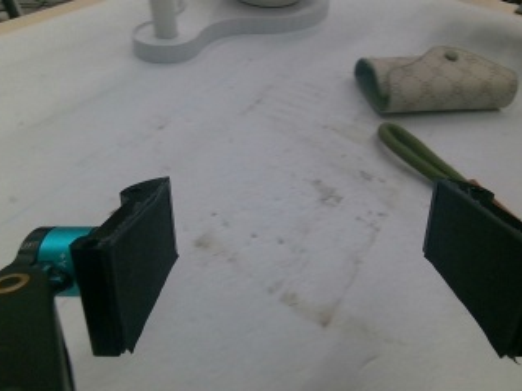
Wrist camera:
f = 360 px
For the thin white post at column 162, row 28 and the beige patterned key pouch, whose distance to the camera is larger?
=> The thin white post
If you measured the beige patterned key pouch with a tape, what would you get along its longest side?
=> 4.6 inches
